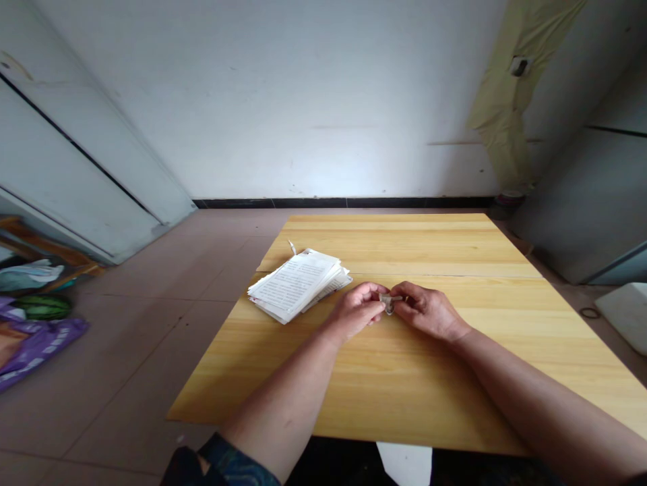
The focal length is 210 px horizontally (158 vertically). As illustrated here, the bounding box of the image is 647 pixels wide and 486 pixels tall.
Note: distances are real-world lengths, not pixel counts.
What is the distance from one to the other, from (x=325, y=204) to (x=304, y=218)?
1.098m

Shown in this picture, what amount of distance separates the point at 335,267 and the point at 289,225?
28.5 centimetres

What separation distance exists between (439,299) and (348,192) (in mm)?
1429

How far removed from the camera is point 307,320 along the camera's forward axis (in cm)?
38.0

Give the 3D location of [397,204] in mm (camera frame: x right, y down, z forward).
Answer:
(588, -407, 1617)

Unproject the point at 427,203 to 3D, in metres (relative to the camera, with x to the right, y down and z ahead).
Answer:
(0.811, -0.410, 1.577)

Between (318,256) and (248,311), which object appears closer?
(248,311)

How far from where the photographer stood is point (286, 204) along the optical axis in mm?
1811

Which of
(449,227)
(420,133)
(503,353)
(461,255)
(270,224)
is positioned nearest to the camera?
(503,353)

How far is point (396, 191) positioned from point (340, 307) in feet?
4.872

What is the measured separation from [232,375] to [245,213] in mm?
1797

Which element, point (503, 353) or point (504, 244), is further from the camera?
point (504, 244)

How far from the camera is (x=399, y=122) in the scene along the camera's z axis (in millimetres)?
1237

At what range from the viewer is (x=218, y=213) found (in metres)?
1.994

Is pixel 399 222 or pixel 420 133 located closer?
pixel 399 222

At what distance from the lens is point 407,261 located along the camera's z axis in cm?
46.3

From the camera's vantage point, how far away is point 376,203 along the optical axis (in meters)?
1.648

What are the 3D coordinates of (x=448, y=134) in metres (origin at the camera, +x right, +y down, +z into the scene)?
(0.742, -0.858, 1.176)

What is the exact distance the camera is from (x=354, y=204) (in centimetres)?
167.3

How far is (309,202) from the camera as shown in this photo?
5.719 ft

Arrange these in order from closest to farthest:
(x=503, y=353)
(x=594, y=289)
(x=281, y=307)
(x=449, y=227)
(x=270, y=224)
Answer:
1. (x=503, y=353)
2. (x=281, y=307)
3. (x=449, y=227)
4. (x=594, y=289)
5. (x=270, y=224)

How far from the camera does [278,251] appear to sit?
55.8 centimetres

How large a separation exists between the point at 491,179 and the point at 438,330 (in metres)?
1.591
